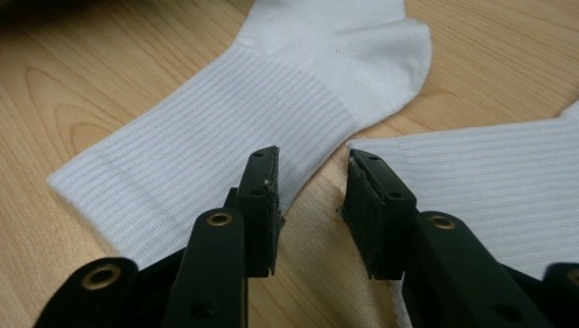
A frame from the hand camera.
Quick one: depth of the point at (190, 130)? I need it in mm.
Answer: 124
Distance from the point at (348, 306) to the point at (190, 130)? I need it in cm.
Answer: 9.0
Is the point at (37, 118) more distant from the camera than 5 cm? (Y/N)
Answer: Y
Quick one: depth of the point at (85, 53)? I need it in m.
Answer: 0.145
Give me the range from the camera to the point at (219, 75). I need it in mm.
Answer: 139
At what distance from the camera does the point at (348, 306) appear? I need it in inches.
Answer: 3.7
